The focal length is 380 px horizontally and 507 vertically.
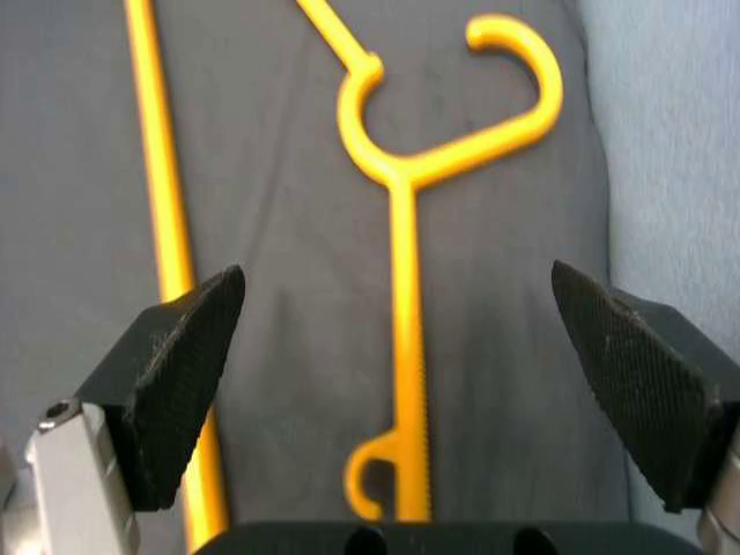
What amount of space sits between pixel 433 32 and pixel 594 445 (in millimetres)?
170

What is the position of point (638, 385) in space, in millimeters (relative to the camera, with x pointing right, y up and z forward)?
(63, -18, 86)

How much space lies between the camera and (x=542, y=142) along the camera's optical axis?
0.613 feet

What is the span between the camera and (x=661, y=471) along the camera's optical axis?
0.263 ft

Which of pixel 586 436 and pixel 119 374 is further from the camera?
pixel 586 436

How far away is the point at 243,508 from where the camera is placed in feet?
0.483

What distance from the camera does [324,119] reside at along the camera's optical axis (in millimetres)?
191

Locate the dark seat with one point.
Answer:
(278, 348)

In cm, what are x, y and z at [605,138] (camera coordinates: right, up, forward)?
(11.8, 5.2, 18.5)

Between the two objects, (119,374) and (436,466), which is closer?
(119,374)

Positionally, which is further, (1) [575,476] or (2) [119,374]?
(1) [575,476]

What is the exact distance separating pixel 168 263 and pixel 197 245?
0.014 meters

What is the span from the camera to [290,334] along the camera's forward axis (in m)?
0.164

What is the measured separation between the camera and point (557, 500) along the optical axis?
149 millimetres

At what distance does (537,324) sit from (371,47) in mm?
136

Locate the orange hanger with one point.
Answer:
[400, 231]

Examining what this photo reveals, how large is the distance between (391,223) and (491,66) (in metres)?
0.087

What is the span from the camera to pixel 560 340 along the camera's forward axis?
16.3cm

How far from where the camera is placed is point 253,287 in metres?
0.169
